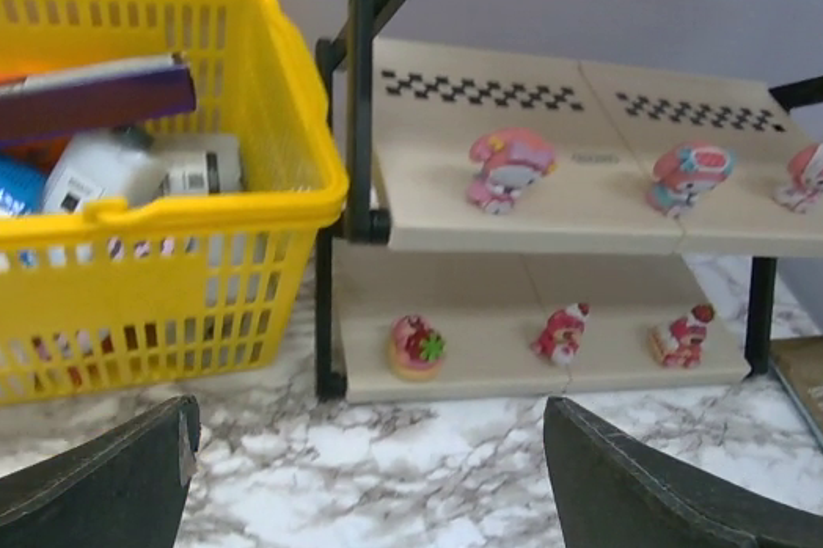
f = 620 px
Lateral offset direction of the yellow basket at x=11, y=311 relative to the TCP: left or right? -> left
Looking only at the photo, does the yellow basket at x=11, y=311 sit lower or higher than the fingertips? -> higher
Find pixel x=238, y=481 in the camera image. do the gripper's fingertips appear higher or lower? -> higher
